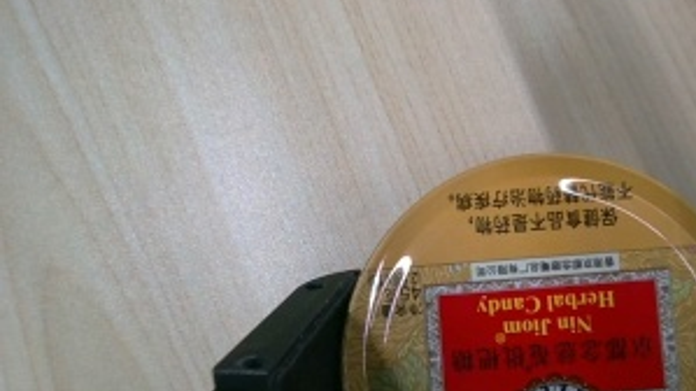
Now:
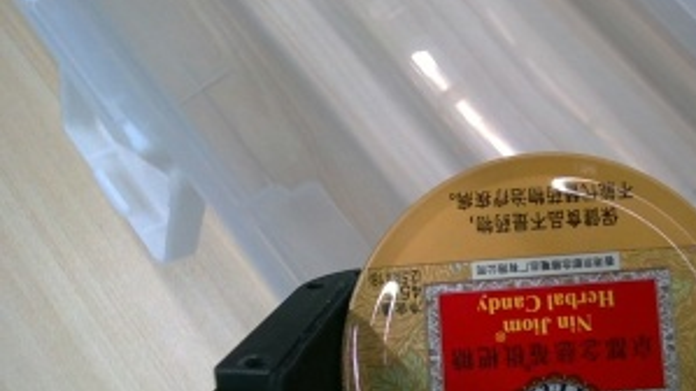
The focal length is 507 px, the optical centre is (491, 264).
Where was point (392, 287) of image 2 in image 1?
moved
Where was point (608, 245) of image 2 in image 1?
moved
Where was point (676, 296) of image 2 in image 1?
moved
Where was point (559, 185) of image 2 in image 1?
moved
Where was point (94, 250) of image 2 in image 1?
[412, 13]
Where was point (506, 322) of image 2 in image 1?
moved
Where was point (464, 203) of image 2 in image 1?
moved
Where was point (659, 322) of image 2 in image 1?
moved
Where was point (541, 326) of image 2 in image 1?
moved
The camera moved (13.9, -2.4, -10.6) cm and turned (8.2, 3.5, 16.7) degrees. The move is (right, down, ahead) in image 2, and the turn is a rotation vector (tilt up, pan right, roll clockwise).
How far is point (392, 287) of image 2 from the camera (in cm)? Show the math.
Same point in image 1: it moved, so can't triangulate
Depth ≈ 7.7 cm
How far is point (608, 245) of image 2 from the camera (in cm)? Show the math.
Same point in image 1: it moved, so can't triangulate
Depth ≈ 7.6 cm
